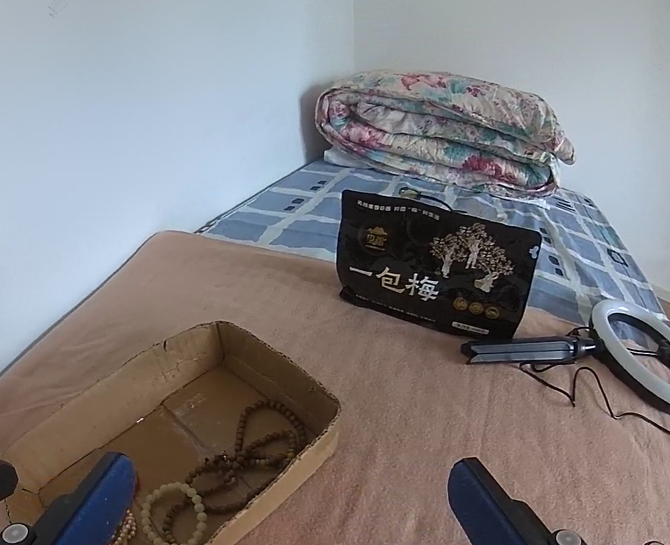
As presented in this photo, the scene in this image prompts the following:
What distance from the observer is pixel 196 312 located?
0.47 metres

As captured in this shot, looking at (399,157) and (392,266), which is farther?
(399,157)

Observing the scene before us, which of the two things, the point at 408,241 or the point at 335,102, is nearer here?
the point at 408,241

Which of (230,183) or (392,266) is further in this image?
(230,183)

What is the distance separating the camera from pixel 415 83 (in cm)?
95.4

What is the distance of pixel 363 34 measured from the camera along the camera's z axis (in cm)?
133.8

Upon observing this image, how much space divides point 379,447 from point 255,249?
1.259ft

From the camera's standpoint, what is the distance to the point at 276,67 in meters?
0.89

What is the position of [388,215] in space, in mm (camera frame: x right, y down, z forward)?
(63, -67, 438)

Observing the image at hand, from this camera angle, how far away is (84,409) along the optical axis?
0.858ft

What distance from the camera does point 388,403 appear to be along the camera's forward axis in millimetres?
360

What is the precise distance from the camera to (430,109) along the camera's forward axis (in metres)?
0.97

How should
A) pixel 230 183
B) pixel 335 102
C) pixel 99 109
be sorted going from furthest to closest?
pixel 335 102 > pixel 230 183 > pixel 99 109

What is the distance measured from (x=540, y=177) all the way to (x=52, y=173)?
3.688 feet

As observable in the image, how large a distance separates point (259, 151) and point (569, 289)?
75.2 cm

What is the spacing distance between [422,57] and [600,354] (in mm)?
1303

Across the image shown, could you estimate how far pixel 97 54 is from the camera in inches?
16.22

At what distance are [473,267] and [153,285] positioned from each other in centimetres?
43.7

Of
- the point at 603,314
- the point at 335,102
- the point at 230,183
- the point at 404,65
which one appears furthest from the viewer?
the point at 404,65

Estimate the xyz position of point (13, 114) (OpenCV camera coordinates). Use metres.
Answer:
(-0.379, -0.226, 0.316)

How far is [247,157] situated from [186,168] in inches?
8.49

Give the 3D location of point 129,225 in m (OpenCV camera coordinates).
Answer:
(-0.332, -0.090, 0.560)

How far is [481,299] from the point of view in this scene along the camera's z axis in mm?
421
